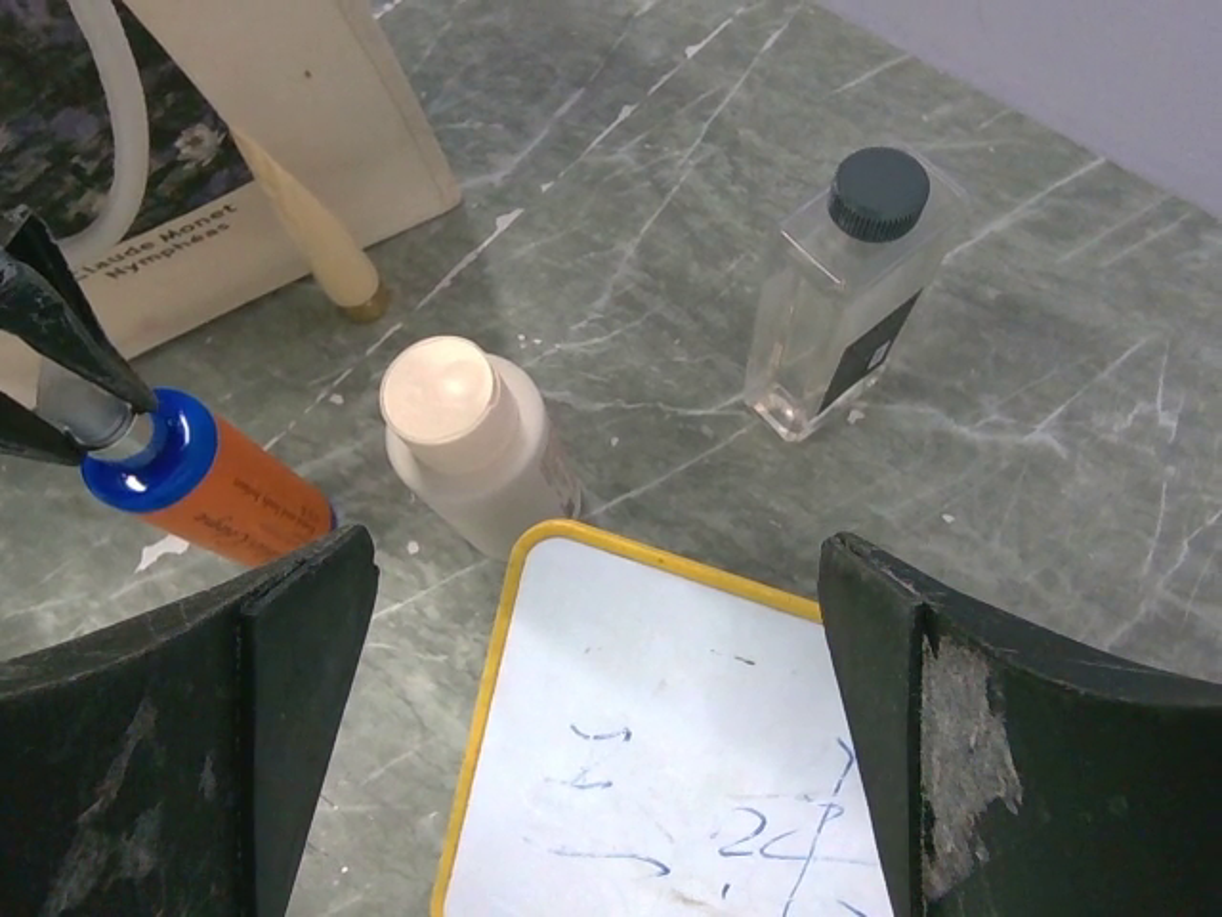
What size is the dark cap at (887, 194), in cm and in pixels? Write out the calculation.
Physical span ≈ 3.6 cm
Endpoints: (831, 194), (928, 194)
Apparent span = 928 - 831 = 97 px
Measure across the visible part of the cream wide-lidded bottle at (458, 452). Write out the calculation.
Physical span ≈ 6.6 cm
Endpoints: (407, 484), (542, 400)
Apparent span = √((542 - 407)² + (484 - 400)²) = 159 px
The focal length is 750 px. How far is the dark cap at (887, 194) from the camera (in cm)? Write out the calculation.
Distance from the camera = focal length · physical span / apparent span = 750 · 3.6 / 97 = 27.8 cm
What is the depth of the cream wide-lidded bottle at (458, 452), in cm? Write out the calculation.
Distance from the camera = focal length · physical span / apparent span = 750 · 6.6 / 159 = 31.1 cm
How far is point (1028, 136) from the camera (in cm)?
49.8
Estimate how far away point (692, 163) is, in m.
0.512
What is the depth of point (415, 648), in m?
0.410
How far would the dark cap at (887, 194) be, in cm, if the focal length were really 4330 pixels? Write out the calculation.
Distance from the camera = focal length · physical span / apparent span = 4330 · 3.6 / 97 = 160.7 cm
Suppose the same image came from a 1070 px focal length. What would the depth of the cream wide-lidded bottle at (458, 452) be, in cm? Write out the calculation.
Distance from the camera = focal length · physical span / apparent span = 1070 · 6.6 / 159 = 44.4 cm
